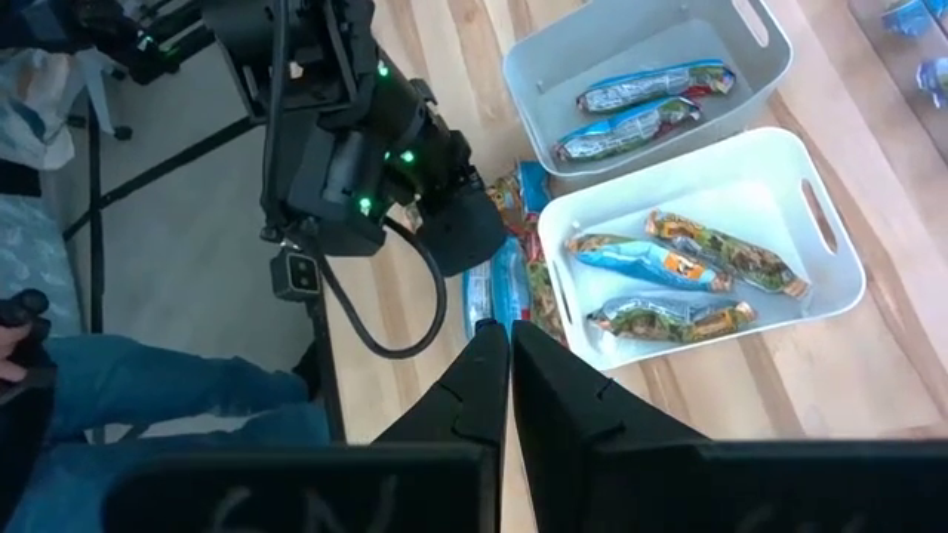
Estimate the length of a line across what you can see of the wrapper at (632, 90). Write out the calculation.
Actual size ~ 13.0 cm
Edge pixels: (576, 100), (732, 74)
Size in the image = sqrt((732 - 576)**2 + (100 - 74)**2) = 158 px
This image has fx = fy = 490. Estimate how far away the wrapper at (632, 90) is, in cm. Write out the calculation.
Depth = focal length * actual size / size in the image = 490 * 13.0 / 158 = 40.3 cm
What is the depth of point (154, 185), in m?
1.994
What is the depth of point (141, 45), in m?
0.709
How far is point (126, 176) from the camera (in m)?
2.070
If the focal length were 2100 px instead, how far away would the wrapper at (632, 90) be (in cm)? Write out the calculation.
Depth = focal length * actual size / size in the image = 2100 * 13.0 / 158 = 172.8 cm
